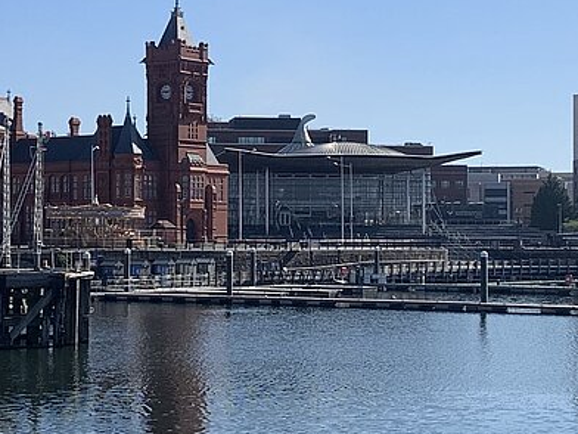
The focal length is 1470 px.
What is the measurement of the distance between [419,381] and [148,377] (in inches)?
478

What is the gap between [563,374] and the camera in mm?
68268

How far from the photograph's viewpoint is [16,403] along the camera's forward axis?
57648mm

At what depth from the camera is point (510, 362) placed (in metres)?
73.2

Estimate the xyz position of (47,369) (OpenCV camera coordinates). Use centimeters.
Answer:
(-1105, 699, 6717)

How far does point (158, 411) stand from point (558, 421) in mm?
14942

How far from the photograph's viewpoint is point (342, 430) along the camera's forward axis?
5218 cm

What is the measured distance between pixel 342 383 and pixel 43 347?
1747 cm

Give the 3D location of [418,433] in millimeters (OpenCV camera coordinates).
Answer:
(4527, 7582, 51690)

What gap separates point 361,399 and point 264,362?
1344 centimetres

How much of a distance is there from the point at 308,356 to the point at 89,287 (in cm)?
1215

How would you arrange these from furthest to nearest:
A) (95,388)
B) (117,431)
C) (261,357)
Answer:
(261,357) > (95,388) > (117,431)

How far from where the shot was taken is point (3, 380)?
6384 cm

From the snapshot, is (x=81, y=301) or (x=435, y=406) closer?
(x=435, y=406)

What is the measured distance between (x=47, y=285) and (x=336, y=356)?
15.2 metres

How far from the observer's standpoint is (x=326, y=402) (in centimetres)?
5895

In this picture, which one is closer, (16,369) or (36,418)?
(36,418)

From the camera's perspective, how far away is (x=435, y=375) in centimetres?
6792

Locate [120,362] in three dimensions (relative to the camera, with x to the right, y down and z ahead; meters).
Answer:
(-8.15, 7.01, 70.79)

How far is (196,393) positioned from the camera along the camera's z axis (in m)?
60.9

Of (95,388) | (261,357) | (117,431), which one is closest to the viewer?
(117,431)

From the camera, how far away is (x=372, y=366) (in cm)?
7125

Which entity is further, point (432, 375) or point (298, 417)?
point (432, 375)
